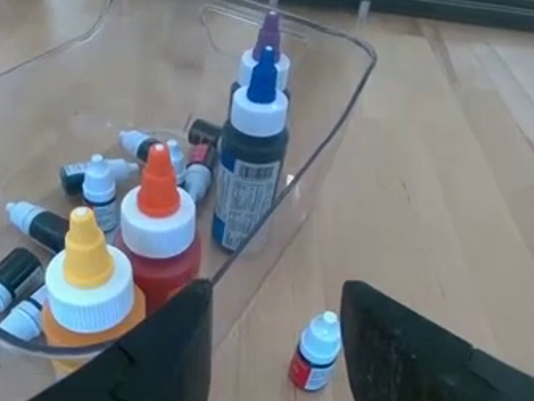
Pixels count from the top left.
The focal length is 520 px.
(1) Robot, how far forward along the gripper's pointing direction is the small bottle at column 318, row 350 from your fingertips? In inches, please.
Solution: I'd say 3.8 in.
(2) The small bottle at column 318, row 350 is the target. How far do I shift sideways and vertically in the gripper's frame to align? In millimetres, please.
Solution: To line the gripper up with the small bottle at column 318, row 350 in its own frame, it should move 27 mm right and 76 mm down.
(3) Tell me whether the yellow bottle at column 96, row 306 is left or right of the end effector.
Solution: It's left for the yellow bottle at column 96, row 306.
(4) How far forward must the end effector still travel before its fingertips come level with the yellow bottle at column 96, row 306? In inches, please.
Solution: 1.5 in from the fingertips.
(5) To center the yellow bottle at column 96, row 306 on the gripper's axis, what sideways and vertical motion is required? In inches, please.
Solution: To line the gripper up with the yellow bottle at column 96, row 306 in its own frame, it should move 2.0 in left and 0.8 in down.
